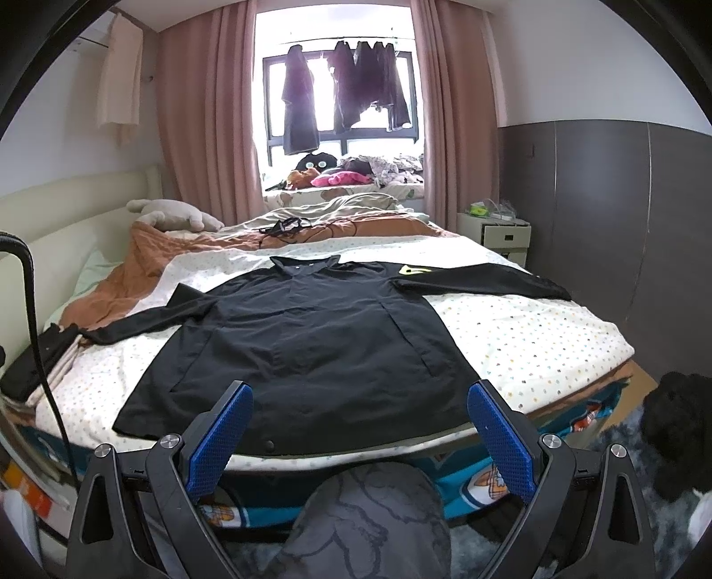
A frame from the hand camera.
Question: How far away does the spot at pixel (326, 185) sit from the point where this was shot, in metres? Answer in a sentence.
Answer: The camera sees the spot at pixel (326, 185) at a depth of 1.959 metres.

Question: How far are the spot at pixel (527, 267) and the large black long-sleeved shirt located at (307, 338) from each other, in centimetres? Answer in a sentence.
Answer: distance from the spot at pixel (527, 267) to the large black long-sleeved shirt located at (307, 338) is roughly 180.8 centimetres

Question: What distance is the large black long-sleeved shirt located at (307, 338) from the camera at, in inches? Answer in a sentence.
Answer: The z-distance from the camera to the large black long-sleeved shirt located at (307, 338) is 19.5 inches.

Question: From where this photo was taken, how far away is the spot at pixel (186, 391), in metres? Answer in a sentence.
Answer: Measured from the camera, the spot at pixel (186, 391) is 0.362 metres away.

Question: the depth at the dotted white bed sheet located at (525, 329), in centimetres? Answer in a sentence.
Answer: The range from the camera to the dotted white bed sheet located at (525, 329) is 48.7 centimetres.

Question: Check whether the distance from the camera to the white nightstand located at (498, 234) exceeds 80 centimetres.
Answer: yes

